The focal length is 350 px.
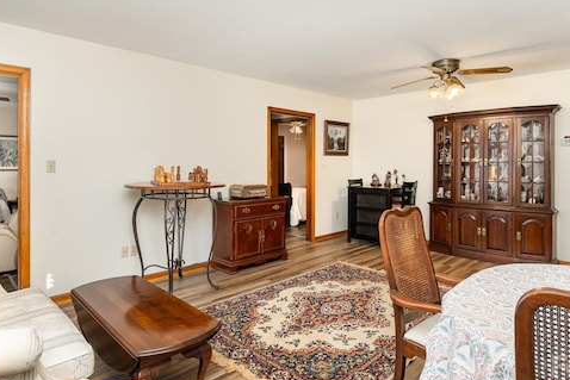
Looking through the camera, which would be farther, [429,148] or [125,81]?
[429,148]

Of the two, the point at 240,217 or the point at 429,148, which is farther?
the point at 429,148

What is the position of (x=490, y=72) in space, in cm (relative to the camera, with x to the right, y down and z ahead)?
(200, -115, 328)

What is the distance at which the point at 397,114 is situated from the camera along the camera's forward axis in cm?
571

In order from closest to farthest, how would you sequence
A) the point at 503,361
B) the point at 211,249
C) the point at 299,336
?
the point at 503,361, the point at 299,336, the point at 211,249

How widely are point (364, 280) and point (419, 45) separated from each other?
8.16 ft

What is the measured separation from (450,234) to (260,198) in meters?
2.70

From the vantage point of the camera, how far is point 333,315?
2998 millimetres

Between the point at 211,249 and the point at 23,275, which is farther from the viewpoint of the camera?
the point at 211,249

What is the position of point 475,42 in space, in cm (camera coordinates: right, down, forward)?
(179, -139, 316)

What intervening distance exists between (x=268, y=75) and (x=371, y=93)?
6.35 ft

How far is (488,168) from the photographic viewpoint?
15.0 ft

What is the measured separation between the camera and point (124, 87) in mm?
3600

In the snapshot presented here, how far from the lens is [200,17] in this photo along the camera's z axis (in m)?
2.73

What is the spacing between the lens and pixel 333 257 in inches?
188

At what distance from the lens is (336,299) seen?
332cm

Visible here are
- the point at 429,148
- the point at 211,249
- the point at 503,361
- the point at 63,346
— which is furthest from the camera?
the point at 429,148

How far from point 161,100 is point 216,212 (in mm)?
1420

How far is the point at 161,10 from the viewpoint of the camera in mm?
2606

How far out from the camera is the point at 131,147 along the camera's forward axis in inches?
145

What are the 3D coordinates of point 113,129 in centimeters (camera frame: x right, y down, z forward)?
(-173, -62, 356)

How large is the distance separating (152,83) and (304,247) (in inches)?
123

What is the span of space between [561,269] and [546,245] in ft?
9.49
